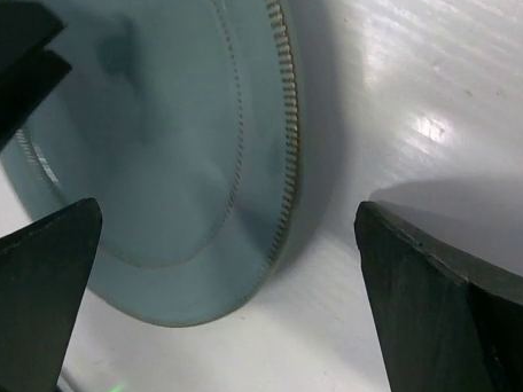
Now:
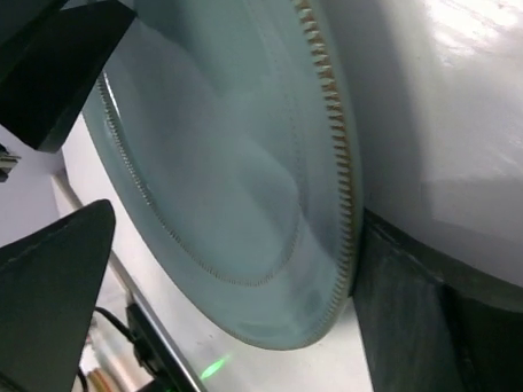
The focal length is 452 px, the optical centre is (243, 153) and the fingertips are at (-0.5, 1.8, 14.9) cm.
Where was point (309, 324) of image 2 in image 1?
[234, 290]
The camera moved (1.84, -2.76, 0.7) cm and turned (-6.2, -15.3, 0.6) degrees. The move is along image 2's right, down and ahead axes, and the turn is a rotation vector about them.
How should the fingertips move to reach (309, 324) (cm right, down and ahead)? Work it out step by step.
In image 1: (234, 290)
Lens distortion: small
Without the rotation = (234, 290) rotated by (6.2, 15.3, -0.6) degrees = (357, 241)
Parallax in y = 241 − 324 = -83 px
Pixels from centre = 241 − 153 = 88 px
Depth = (focal length × move down − pixels from centre × move ahead) / parallax = (452 × (-2.76) − 88 × 0.7) / (-83) = (-1247.52 − 61.6) / (-83) = -1309.12 / (-83) = 15.8 cm
Right of the camera = (x − centre x) × depth / focal length = (309 − 243) × 15.8 / 452 = 2.3 cm
Down from the camera = (y − centre y) × depth / focal length = (324 − 153) × 15.8 / 452 = 6.0 cm
From the fingertips = (right, down, depth) − fingertips = (2.3, 6.0, 15.8) − (-0.5, 1.8, 14.9) = (2.8, 4.2, 0.9) cm
Between the fingers? no
